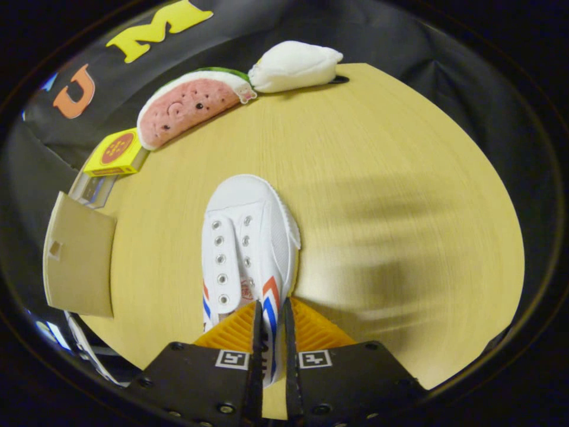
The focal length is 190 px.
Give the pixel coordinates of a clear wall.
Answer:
[93,188]

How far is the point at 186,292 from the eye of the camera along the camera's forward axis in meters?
0.185

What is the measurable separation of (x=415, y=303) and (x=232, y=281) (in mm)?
158

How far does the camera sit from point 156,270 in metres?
0.213

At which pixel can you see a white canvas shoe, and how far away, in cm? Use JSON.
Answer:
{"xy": [245, 237], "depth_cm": 15.3}

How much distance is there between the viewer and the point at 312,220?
17.8cm

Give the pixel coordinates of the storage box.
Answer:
[78,261]

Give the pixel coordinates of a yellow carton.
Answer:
(115, 153)

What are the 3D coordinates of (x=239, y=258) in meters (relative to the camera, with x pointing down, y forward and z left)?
(0.042, 0.147, 0.036)

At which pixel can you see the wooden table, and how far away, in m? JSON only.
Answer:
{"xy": [398, 196], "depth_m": 0.160}

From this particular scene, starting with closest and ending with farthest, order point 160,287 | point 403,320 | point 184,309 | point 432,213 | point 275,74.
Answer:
point 403,320, point 432,213, point 184,309, point 160,287, point 275,74

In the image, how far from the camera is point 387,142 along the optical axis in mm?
190

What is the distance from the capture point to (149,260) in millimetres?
225

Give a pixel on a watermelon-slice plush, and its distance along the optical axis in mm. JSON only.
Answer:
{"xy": [188, 107], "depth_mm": 287}

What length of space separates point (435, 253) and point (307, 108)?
0.291 metres

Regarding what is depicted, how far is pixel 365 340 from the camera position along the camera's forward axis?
11.7 cm

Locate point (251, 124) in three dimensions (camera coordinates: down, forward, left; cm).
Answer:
(-17.1, 28.6, 5.4)

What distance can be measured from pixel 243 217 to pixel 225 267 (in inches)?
2.01

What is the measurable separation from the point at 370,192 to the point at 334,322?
0.141 m

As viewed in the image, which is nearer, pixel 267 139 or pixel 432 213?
pixel 432 213

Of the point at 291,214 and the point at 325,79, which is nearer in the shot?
the point at 291,214

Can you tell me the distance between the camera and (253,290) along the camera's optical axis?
0.445ft

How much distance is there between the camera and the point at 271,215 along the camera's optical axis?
0.153 metres
